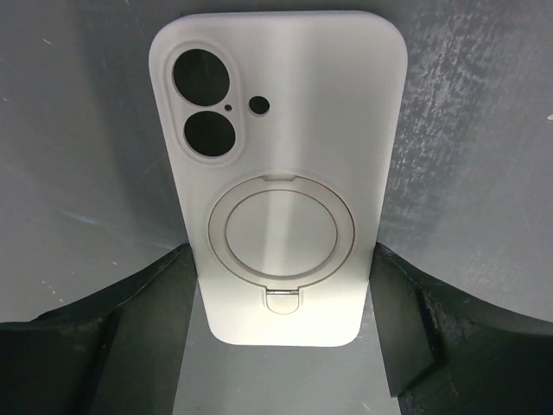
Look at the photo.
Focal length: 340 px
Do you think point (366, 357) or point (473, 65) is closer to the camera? point (473, 65)
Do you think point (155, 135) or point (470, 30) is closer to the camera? point (470, 30)
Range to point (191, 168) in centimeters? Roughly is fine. 11
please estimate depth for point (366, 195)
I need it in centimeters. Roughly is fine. 12
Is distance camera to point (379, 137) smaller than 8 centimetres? nope
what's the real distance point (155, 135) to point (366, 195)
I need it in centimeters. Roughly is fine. 8
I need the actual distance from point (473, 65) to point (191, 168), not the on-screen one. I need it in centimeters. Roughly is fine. 10
